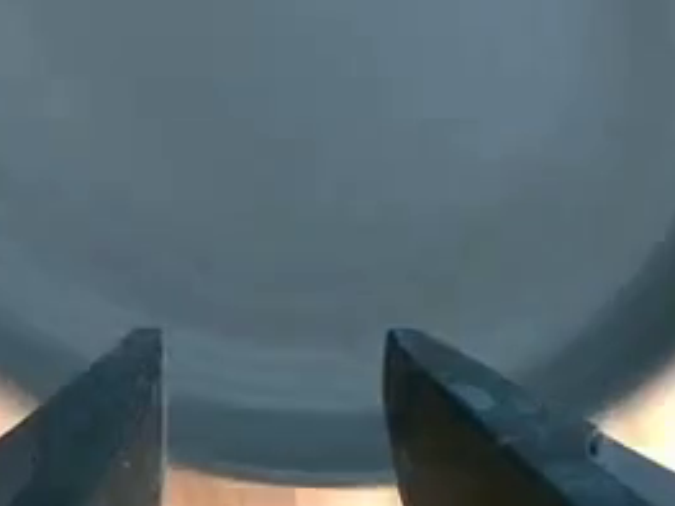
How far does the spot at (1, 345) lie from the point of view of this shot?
Around 6.5 in.
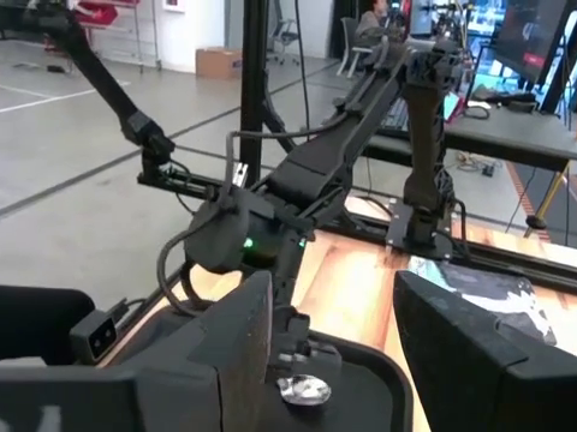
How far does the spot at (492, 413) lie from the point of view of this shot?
Around 2.4 in.
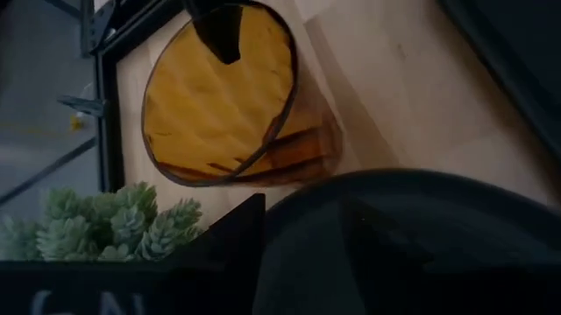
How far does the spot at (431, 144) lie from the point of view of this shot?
Around 7.1 in.
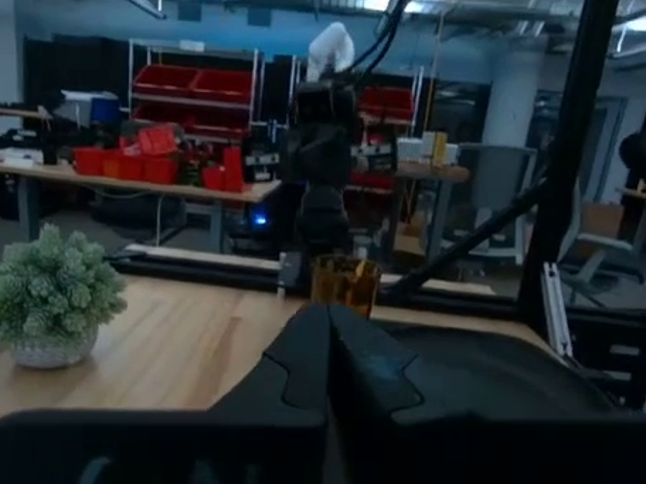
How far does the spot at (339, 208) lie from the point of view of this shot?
Around 29.6 in.
